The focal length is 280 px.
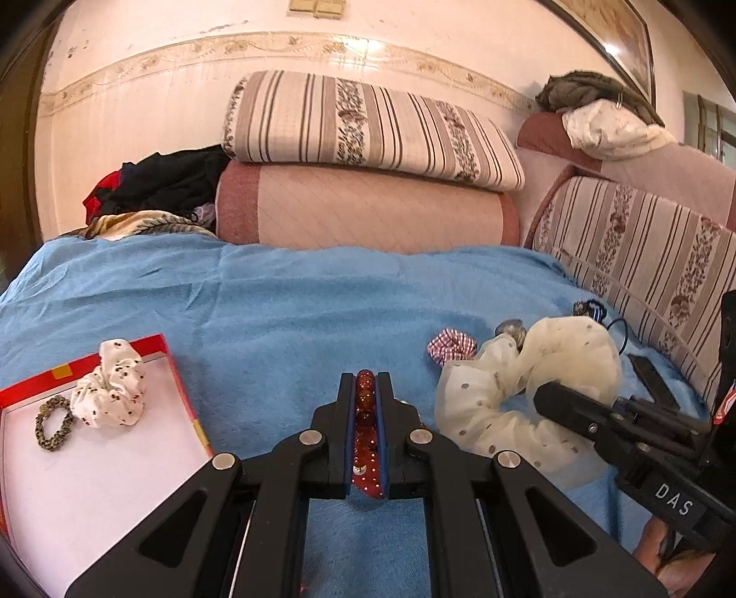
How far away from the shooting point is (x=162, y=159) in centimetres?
53.2

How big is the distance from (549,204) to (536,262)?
0.699ft

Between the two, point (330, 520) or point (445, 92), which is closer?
point (330, 520)

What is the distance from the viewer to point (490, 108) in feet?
2.514

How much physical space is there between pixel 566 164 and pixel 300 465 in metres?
0.991

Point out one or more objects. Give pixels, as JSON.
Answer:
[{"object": "box", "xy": [91, 478]}]

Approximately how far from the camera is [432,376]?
0.288 metres

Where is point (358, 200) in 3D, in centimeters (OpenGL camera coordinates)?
(-1.7, 23.2, -57.7)

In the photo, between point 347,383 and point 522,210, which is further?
point 522,210

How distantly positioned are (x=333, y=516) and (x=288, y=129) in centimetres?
58.8

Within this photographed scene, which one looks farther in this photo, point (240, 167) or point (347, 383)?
point (240, 167)

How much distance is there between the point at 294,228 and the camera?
56.3cm

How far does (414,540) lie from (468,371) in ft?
0.411

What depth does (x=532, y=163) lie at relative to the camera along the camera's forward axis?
29.23 inches

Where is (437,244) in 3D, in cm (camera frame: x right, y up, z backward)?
(17.4, 15.7, -66.1)

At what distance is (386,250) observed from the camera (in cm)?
63.5

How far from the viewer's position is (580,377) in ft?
0.367

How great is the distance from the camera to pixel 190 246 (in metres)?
0.465
